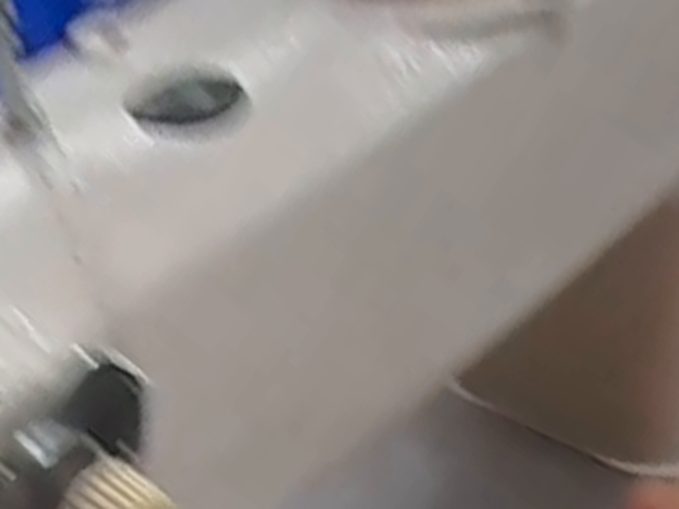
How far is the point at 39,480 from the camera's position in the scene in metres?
0.199

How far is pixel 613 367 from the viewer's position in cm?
52.5

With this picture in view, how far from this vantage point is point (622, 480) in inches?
18.31

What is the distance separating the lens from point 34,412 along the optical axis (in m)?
0.200

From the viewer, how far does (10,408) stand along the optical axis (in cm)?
19.9

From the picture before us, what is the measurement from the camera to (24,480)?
0.198 metres

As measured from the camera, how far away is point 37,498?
19.8 centimetres

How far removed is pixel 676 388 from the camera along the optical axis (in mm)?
539
